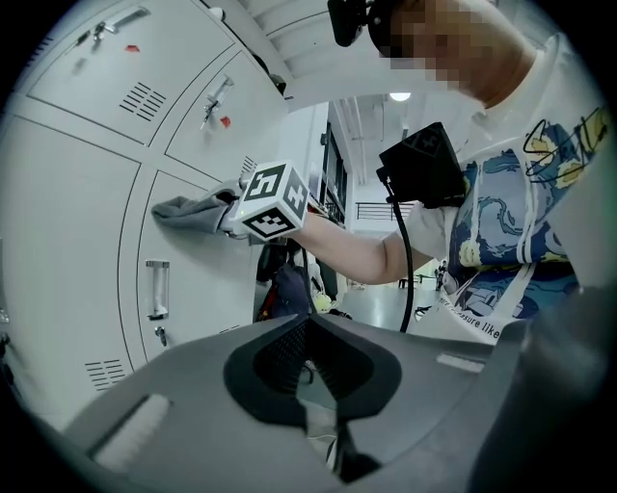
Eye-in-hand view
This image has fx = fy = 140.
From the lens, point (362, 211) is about 559.8 centimeters away.
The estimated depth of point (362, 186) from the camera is 568.5 centimeters.
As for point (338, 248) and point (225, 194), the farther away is point (338, 248).
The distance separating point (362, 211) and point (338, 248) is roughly 587.1 centimeters.
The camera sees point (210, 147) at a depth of 24.1 centimeters.
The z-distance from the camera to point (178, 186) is 19.9 centimeters.
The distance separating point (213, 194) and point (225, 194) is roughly 2.4 centimeters.
